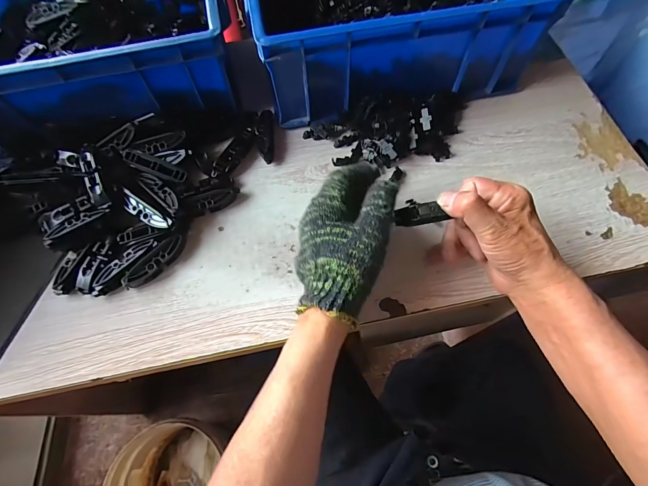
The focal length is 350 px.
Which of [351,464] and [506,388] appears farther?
[506,388]

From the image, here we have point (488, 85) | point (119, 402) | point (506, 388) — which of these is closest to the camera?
point (488, 85)

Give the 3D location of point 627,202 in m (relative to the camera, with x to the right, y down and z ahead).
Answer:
(0.347, -0.046, 0.404)

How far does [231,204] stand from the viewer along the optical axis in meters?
0.422

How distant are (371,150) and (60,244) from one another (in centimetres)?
36.5

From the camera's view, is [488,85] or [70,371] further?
[488,85]

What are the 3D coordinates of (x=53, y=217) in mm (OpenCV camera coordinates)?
(-291, -27, 381)

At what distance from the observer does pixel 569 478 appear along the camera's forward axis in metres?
0.611

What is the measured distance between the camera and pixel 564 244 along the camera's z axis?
38.3cm

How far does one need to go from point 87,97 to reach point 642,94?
987 millimetres

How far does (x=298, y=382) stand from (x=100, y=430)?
39.90 inches

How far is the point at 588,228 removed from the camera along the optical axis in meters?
0.391

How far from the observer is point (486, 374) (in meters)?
0.738

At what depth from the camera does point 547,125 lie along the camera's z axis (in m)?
0.454

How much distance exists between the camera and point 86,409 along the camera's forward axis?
781mm

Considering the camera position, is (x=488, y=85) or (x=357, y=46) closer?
(x=357, y=46)

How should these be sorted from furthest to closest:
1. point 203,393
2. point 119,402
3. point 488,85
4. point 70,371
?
point 203,393, point 119,402, point 488,85, point 70,371

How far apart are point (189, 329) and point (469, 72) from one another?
44.4 cm

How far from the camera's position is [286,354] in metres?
0.296

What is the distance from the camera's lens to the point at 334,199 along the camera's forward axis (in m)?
0.314

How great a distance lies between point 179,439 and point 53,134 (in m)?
0.834

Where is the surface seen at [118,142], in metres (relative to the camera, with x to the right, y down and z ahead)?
(-0.243, -0.119, 0.418)

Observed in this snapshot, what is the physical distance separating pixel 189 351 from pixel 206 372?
0.713 meters
